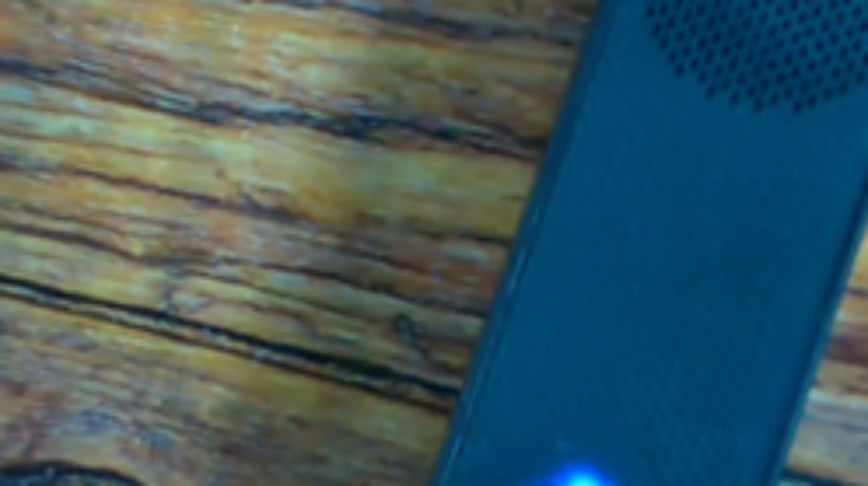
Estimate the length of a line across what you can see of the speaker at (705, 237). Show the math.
Actual span ≈ 5.8 cm
Endpoints: (539, 181), (844, 284)
Span in the image = sqrt((844 - 539)^2 + (284 - 181)^2) = 322 px
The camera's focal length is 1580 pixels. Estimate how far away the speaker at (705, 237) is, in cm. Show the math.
Distance = focal length * actual span / span in the image = 1580 * 5.8 / 322 = 28.5 cm
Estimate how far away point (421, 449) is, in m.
0.348
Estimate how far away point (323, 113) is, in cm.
34.9
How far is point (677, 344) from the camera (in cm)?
29.0
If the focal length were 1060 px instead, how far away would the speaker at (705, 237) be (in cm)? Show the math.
Distance = focal length * actual span / span in the image = 1060 * 5.8 / 322 = 19.1 cm
